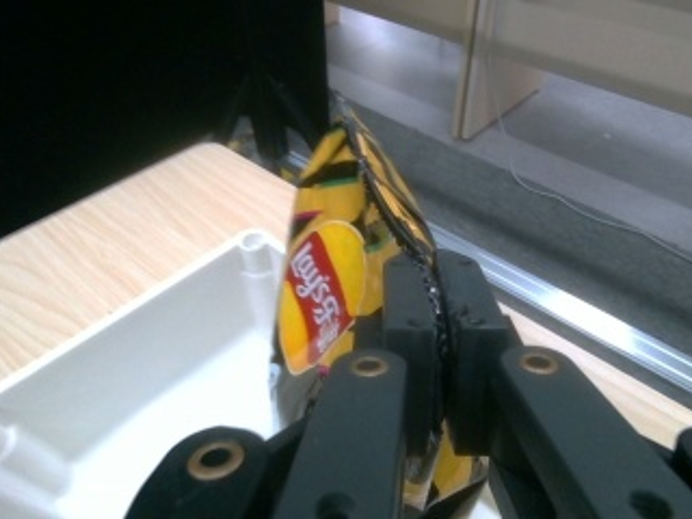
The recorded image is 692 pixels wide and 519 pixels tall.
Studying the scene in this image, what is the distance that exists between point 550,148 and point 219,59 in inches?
44.85

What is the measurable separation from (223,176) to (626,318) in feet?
3.478

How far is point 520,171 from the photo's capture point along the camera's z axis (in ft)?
5.072

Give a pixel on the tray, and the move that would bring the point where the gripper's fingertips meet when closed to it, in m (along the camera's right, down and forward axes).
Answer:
(124, 390), offset (-0.153, 0.073, 0.187)

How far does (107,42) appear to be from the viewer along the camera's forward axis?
109.6 cm

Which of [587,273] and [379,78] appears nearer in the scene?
[587,273]

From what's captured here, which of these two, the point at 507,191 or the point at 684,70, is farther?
the point at 507,191

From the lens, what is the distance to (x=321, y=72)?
1260 mm

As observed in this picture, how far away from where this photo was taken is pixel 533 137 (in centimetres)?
169.5

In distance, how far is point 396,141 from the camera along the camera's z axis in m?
1.706

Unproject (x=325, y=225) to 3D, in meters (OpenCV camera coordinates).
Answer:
(-0.006, -0.010, 0.146)

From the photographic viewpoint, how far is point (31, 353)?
36.0 cm

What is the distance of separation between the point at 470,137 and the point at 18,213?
137.7 cm

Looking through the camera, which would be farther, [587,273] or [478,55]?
[478,55]

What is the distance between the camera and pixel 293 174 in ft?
5.108

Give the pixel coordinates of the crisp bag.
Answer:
(331, 284)

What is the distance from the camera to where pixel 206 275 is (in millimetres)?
304

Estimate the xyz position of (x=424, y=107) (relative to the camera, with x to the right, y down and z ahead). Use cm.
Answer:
(32.0, -61.5, 187.3)

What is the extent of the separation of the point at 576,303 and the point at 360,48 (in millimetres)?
1739
